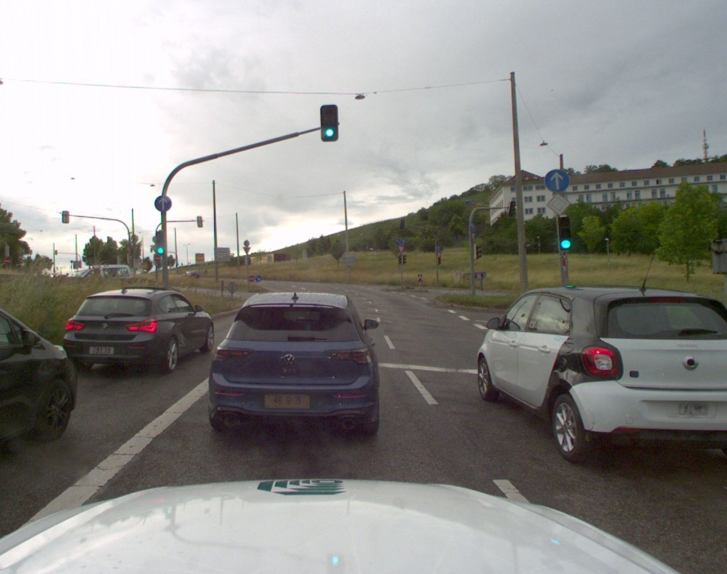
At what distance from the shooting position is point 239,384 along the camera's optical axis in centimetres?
480

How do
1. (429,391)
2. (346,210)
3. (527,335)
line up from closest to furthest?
(527,335), (429,391), (346,210)

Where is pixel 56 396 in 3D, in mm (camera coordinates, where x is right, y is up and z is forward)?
(-3123, -1105, 4913)

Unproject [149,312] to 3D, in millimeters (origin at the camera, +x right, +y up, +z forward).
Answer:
(-3554, -422, 8192)

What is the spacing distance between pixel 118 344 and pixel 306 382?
4.51 metres

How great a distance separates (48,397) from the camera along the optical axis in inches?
184

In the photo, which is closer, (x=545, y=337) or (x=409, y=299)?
(x=545, y=337)

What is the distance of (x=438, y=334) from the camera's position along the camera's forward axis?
15944 mm

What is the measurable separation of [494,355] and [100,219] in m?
39.9

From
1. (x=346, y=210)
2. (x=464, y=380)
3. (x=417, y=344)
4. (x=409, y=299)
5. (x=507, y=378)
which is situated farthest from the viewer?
(x=346, y=210)

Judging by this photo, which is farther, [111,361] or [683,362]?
[111,361]

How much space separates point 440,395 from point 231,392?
352 centimetres

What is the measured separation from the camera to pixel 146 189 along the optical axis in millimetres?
17088

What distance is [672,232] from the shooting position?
137 feet

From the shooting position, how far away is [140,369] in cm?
829

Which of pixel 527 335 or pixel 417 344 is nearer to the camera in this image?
pixel 527 335

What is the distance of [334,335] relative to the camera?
504 centimetres

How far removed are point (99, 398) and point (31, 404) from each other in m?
2.09

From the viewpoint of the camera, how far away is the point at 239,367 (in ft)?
15.9

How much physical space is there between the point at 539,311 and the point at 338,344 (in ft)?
7.61

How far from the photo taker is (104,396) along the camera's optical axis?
6.64 metres

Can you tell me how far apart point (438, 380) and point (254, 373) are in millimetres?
4333

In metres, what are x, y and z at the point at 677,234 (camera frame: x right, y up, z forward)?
(22.53, 3.85, 41.62)
